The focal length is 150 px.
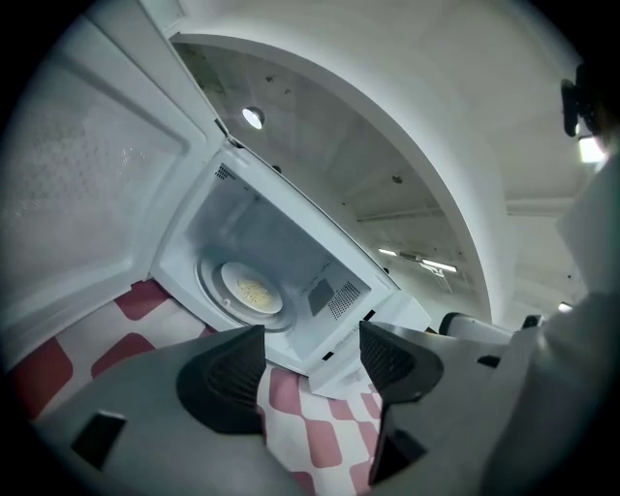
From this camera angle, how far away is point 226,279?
248mm

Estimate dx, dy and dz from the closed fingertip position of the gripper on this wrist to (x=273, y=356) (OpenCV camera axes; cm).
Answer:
(-7.3, 12.3, 10.3)

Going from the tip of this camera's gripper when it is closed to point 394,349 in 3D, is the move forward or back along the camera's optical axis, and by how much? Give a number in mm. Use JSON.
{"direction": "back", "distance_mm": 57}

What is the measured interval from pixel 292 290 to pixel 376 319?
0.298 m

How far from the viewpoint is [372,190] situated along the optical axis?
3616mm

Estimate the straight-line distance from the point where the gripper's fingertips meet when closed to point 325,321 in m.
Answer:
0.166

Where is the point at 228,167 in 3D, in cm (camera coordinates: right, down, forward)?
(-10.6, -10.8, 15.6)

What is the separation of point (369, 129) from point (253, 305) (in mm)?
3216

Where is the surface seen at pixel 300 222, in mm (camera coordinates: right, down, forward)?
(-14, -37, 181)

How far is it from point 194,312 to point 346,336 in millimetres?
246

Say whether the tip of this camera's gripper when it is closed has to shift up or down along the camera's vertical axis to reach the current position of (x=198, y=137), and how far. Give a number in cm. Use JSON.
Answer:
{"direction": "up", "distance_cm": 16.5}

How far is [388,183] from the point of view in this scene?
298.7 cm

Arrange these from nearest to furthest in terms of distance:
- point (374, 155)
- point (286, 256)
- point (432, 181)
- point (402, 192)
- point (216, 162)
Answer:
point (216, 162), point (286, 256), point (432, 181), point (374, 155), point (402, 192)

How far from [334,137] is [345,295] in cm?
375.8

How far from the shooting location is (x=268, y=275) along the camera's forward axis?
0.447m

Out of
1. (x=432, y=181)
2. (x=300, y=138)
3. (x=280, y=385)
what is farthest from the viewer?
(x=300, y=138)

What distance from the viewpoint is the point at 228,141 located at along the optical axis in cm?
14.1

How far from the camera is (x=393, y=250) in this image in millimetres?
5030

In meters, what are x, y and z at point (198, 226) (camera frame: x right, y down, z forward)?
(-0.223, -0.051, 0.242)

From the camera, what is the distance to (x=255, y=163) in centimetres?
16.0

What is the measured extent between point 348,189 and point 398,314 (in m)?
4.770

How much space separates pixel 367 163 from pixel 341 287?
11.690 feet

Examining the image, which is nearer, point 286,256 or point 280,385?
point 280,385

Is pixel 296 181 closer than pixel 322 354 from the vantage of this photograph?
No

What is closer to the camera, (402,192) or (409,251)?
(402,192)

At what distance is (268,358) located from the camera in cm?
21.3

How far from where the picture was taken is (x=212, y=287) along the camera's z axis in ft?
0.717
